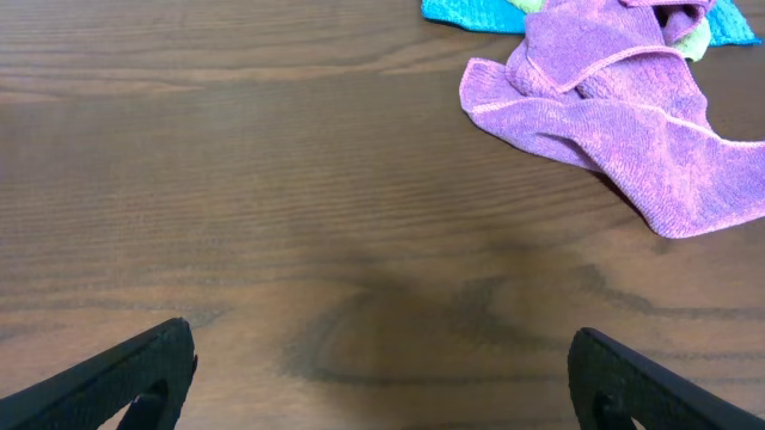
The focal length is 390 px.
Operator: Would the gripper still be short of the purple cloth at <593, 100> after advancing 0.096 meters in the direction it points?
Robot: yes
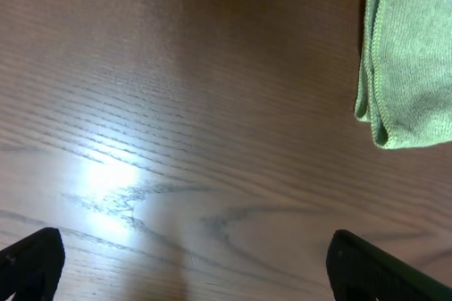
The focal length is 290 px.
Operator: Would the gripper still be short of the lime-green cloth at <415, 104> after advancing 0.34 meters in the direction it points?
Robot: no
